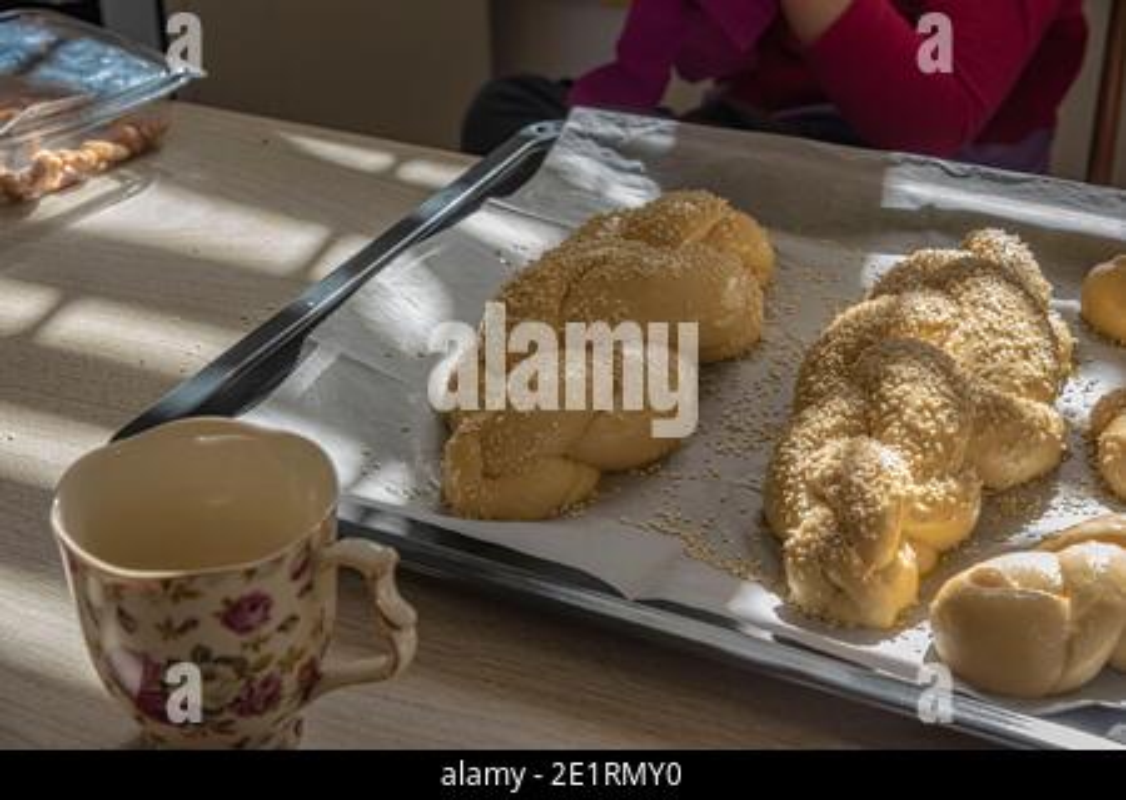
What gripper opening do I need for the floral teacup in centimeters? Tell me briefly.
About 9.2 centimeters, judging by the image.
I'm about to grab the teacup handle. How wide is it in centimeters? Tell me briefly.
About 3.3 centimeters across.
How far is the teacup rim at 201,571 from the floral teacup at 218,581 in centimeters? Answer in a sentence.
I get 0.6 centimeters.
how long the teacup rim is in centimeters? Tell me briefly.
Maybe 8.6 centimeters.
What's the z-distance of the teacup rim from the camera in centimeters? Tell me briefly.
65.8 centimeters from the camera.
